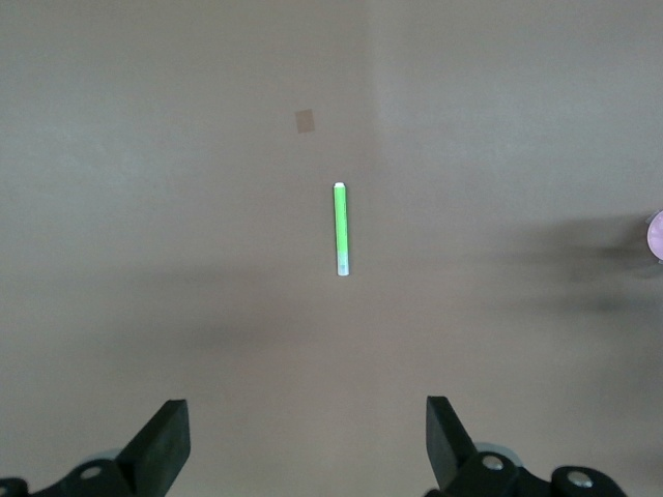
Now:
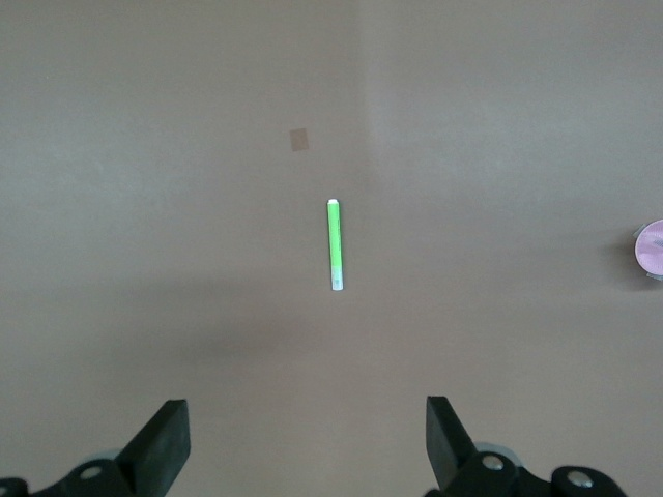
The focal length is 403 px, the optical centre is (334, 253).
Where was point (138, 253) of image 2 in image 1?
[140, 236]
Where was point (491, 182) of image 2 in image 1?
[501, 166]
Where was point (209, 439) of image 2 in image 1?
[213, 425]
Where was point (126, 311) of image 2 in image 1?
[129, 295]
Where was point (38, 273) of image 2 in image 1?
[39, 257]
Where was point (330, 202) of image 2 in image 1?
[337, 185]
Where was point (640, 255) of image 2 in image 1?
[652, 240]
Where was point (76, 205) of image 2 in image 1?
[76, 188]
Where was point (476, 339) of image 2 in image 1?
[483, 325]
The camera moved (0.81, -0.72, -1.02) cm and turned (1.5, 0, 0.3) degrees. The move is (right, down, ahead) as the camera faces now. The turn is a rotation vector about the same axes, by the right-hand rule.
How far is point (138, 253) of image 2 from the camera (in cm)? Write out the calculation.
Same point in image 1: (140, 236)
Lens distortion: small
With the camera's turn undone = (140, 236) rotated by (-1.5, 0, -0.3) degrees = (140, 248)
Shift in y = 248 - 253 = -5 px, too small to triangulate
Depth by eye: about 59.9 cm
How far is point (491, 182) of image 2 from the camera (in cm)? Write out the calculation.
Same point in image 1: (501, 166)
Lens distortion: small
With the camera's turn undone = (501, 166) rotated by (-1.5, 0, -0.3) degrees = (500, 176)
Shift in x = 500 - 491 = 9 px, too small to triangulate
Depth by eye: about 57.4 cm
